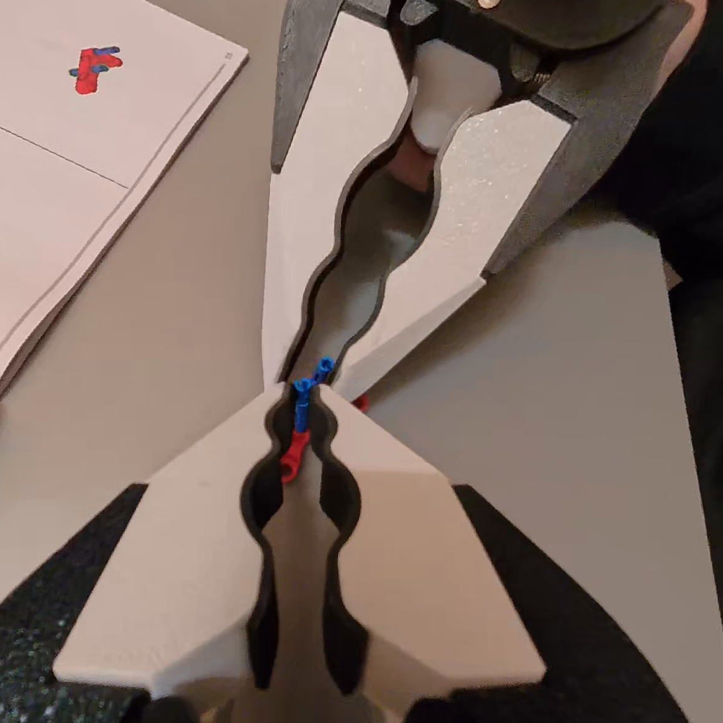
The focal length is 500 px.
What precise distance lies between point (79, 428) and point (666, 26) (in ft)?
0.615

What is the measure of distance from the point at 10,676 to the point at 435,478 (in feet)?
0.249

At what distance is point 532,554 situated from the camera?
0.081 m

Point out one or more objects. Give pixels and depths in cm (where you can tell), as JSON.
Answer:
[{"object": "grey table", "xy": [515, 429], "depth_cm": 19.9}, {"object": "red beam", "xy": [294, 458]}, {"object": "blue pin", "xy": [302, 409]}]

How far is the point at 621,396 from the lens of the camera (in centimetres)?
22.2

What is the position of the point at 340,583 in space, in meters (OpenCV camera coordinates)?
(-0.003, 0.034, 0.072)

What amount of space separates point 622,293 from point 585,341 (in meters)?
0.037

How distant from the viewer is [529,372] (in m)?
0.214

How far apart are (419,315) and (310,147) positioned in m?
0.054

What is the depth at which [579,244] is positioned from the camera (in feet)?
0.843

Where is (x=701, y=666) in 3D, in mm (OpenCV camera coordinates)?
(118, 108, 173)

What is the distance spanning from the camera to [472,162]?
0.145 metres

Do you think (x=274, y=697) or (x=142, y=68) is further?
(x=142, y=68)

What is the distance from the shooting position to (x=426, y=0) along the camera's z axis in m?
0.144

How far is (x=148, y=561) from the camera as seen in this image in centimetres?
7.2

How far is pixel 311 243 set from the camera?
0.147 m
